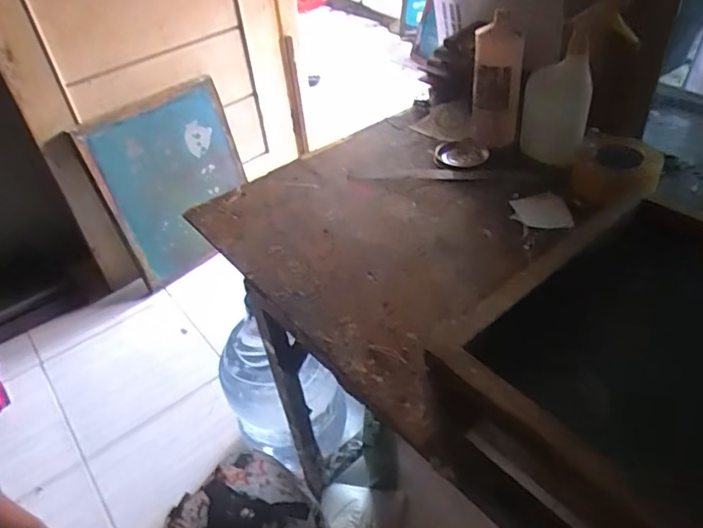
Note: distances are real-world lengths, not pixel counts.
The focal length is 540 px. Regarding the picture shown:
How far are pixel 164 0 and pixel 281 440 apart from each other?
47.69 inches

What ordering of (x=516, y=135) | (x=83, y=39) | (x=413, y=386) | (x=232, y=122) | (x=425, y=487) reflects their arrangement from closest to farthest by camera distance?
(x=413, y=386)
(x=516, y=135)
(x=425, y=487)
(x=83, y=39)
(x=232, y=122)

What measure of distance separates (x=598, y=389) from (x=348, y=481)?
1.989ft

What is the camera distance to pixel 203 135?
169.3cm

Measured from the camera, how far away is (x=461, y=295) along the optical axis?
724 millimetres

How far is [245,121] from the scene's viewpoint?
1.816 meters

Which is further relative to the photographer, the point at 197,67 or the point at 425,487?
the point at 197,67

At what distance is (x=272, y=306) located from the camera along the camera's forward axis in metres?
0.780

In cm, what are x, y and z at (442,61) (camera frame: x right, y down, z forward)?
(19.3, -43.1, 114.6)

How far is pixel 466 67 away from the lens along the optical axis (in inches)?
43.02

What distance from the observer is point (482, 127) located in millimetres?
1052

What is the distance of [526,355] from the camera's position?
86.9 centimetres

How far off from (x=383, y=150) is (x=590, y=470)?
0.701 m

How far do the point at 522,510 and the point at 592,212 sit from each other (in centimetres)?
48.2

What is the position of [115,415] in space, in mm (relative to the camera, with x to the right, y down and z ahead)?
(-628, 403, 1463)

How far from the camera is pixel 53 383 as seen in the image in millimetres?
1541

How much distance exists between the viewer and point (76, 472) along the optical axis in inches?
51.65

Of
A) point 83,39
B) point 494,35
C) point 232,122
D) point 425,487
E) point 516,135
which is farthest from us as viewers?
point 232,122

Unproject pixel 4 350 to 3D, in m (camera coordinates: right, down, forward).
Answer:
(-1.000, 0.249, 1.589)

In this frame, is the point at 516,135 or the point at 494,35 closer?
the point at 494,35

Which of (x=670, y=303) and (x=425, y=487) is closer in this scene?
(x=670, y=303)

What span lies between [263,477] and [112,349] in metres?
0.816

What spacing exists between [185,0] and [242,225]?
957mm
